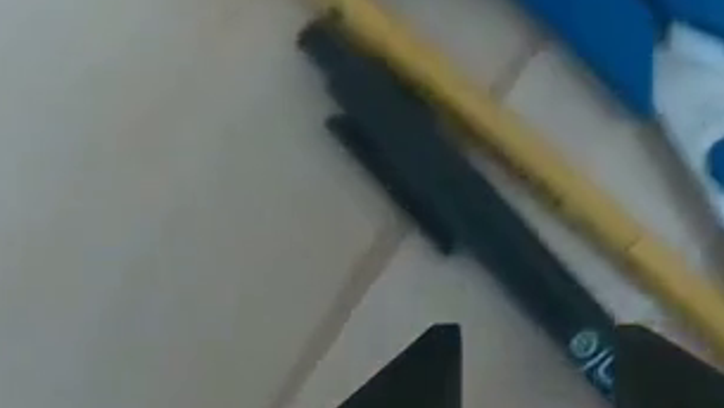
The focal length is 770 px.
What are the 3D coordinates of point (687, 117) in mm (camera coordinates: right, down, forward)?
(53, -14, 121)

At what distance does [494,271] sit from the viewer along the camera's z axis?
123mm

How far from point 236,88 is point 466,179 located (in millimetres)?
41

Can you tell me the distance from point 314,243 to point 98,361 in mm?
39

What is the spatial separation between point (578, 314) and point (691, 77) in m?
0.043

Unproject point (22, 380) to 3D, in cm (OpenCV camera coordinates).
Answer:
(-5.3, 2.8, 12.9)

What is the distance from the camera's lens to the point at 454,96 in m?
0.125

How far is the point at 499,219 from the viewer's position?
0.123 meters

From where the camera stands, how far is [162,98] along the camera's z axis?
132 millimetres

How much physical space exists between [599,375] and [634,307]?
14 mm

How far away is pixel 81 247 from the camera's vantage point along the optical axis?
0.427ft

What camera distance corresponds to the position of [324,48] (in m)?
0.128

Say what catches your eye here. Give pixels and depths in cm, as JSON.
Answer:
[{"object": "yellow pencil", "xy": [494, 141], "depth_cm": 12.5}, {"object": "black pen", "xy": [461, 219], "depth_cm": 12.3}]

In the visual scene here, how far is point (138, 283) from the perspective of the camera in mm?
129

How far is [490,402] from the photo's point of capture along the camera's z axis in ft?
0.408
